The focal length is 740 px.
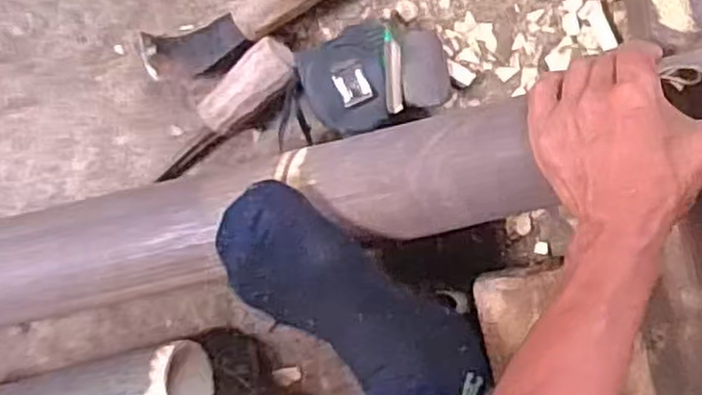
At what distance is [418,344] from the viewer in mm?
520

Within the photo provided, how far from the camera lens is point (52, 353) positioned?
0.715 meters

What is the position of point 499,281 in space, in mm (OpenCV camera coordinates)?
(113, 62, 560)

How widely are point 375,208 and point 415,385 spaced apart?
0.392ft

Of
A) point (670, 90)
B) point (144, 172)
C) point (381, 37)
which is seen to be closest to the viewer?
point (670, 90)

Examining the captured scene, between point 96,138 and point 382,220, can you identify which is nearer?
point 382,220

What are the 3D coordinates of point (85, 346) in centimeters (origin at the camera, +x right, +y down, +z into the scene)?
(-20.6, 11.6, 70.8)

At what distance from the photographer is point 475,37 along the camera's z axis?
57.8 centimetres

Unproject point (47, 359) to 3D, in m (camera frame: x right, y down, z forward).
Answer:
(-0.238, 0.127, 0.723)

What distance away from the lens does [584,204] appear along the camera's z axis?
0.432 metres

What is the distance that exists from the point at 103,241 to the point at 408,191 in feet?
0.726

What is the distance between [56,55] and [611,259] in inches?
19.55

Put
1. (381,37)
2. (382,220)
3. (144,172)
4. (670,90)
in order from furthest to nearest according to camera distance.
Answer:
1. (144,172)
2. (381,37)
3. (382,220)
4. (670,90)

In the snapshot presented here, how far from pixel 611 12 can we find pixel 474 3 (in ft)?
0.362

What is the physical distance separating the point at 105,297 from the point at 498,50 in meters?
0.350

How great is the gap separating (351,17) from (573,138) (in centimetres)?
24.4

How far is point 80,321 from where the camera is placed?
0.707m

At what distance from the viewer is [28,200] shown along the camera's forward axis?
0.704m

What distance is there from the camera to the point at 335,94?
1.913 feet

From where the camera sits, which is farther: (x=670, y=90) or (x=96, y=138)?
(x=96, y=138)

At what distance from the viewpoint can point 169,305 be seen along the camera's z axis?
0.700 m

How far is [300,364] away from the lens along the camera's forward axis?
67.2 cm
